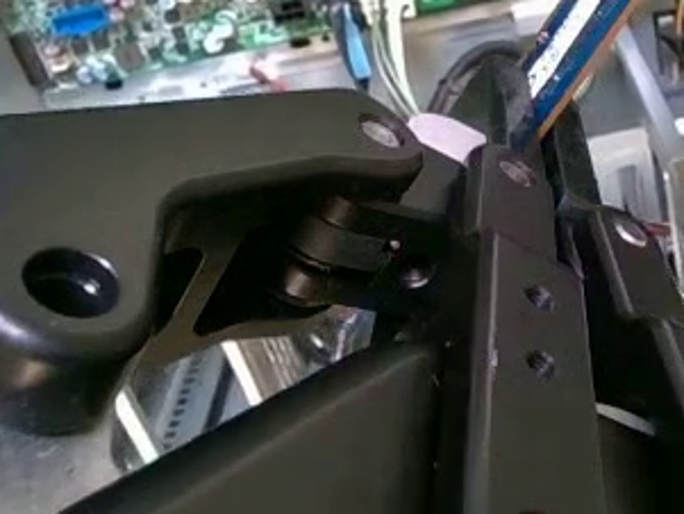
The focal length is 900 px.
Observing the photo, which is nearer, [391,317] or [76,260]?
[76,260]

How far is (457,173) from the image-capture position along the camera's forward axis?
12.6 cm

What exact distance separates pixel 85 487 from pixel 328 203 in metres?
0.045

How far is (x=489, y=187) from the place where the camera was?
117mm

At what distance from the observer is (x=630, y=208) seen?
0.353 metres

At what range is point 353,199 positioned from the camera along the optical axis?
4.34 inches

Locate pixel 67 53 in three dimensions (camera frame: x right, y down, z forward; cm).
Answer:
(-11.3, -8.5, 38.5)

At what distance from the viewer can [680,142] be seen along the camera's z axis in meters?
0.247

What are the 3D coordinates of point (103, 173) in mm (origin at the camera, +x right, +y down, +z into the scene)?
(-21, -8, 86)

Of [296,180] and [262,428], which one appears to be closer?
[262,428]

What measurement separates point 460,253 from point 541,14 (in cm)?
27.8

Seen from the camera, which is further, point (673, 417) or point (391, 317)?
point (391, 317)

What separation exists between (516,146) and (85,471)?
92 mm

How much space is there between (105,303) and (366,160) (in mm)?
43

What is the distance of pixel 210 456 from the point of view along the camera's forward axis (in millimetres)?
71

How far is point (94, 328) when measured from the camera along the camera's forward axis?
0.072 m

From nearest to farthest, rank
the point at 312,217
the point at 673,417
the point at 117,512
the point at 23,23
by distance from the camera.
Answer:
the point at 117,512 → the point at 673,417 → the point at 312,217 → the point at 23,23

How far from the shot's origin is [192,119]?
9.8cm

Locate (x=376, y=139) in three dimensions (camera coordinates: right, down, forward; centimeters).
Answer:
(0.4, -1.5, 11.4)

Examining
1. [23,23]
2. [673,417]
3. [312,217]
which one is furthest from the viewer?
[23,23]

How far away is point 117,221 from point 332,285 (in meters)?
0.038

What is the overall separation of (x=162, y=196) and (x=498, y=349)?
3.4 centimetres

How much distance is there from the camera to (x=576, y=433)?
79mm
